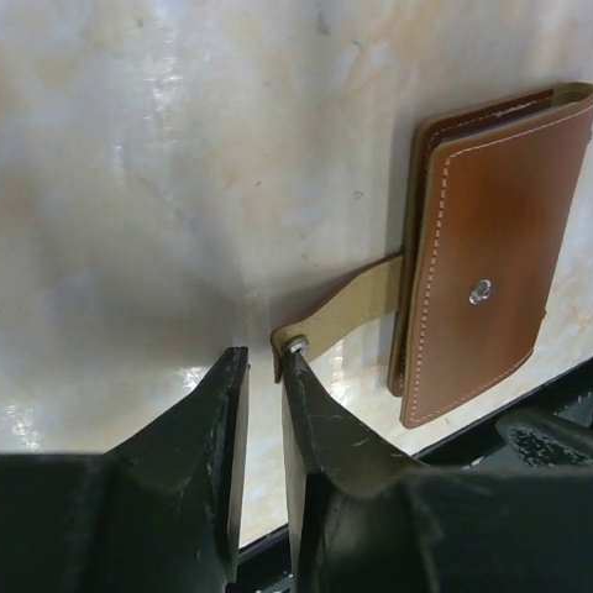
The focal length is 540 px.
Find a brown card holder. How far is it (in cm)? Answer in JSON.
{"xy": [497, 153], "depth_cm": 14.4}
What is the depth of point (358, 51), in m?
0.128
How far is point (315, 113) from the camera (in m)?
0.129
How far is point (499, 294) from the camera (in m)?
0.177
